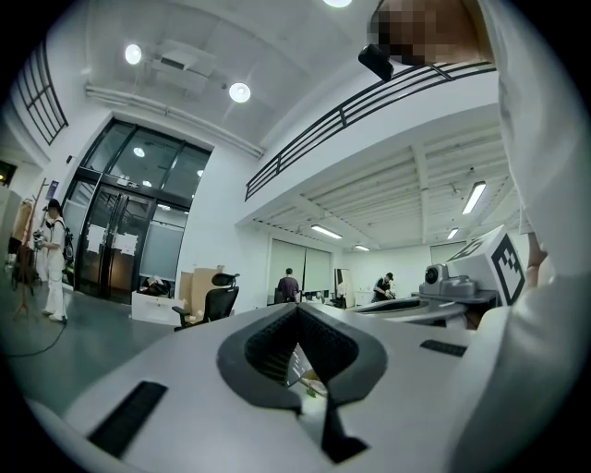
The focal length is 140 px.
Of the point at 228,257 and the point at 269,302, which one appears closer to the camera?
the point at 228,257

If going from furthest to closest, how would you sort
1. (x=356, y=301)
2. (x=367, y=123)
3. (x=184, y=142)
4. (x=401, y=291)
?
(x=356, y=301), (x=401, y=291), (x=184, y=142), (x=367, y=123)

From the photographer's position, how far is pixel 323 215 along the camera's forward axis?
2971 millimetres

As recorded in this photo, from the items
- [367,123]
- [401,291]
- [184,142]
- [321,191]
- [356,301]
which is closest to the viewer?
[367,123]

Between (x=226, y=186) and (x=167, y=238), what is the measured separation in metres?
2.08

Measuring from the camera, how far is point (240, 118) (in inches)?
123.69

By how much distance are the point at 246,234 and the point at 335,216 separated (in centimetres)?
245.3

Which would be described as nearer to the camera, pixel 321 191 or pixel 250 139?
pixel 321 191

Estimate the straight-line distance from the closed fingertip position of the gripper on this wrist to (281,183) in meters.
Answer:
2.29

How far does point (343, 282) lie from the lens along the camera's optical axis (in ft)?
19.47

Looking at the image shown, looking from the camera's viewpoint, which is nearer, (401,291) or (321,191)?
(321,191)

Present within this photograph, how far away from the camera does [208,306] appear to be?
1.12 meters

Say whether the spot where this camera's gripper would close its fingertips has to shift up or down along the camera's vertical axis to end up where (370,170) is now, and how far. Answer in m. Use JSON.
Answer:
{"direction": "up", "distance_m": 0.999}

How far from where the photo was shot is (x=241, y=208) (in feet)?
11.19

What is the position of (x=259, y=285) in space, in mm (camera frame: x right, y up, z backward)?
(-1057, -1408, -3783)

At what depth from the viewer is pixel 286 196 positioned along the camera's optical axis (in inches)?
85.75

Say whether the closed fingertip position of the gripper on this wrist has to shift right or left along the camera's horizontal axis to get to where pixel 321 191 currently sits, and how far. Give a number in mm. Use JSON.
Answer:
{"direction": "right", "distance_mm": 453}

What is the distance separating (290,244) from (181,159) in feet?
14.57

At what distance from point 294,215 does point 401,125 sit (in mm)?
2829

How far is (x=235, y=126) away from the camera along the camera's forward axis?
3367 mm

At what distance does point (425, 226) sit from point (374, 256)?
3.17 metres

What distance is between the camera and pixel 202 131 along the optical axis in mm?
3077

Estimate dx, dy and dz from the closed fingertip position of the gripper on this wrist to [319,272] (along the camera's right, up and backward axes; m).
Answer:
(1.024, -1.518, -5.752)

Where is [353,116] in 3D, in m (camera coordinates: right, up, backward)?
(0.810, 1.689, -1.539)

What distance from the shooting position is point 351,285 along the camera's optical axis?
6.08m

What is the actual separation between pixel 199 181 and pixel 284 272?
387.1 centimetres

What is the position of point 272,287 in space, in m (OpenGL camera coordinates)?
(-0.728, -1.636, -4.190)
